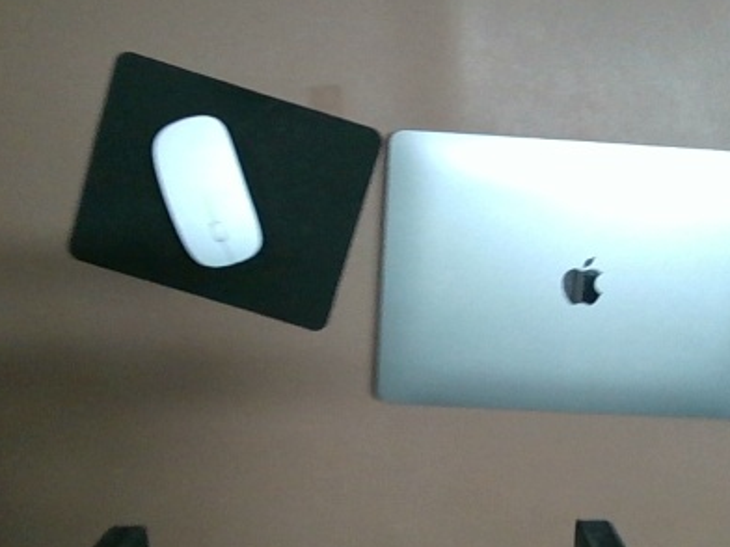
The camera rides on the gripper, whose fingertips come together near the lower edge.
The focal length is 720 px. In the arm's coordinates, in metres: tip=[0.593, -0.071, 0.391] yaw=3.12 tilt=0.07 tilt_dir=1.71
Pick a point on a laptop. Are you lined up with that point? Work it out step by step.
Laptop: pixel (565, 276)
Where the gripper would land: (393, 270)
Error right in the picture ≈ 0.131 m
Error up in the picture ≈ -0.007 m
Picture right, in the arm's axes = (cos(yaw), sin(yaw)) = (cos(3.12), sin(3.12)) = (-1.000, 0.022)
Picture up, in the arm's axes = (-sin(yaw), cos(yaw)) = (-0.022, -1.000)
Move = error right · picture right + error up · picture up = 0.131 · (-1.000, 0.022) + (-0.007) · (-0.022, -1.000) = (-0.131, 0.010) m
Goal = tip + move = (0.593, -0.071) + (-0.131, 0.010) = (0.462, -0.061) m
Length of the move = √((-0.131)² + 0.010²) = 0.131 m
Lined up (within 0.02 m)? 0.131 ≥ 0.02, so no
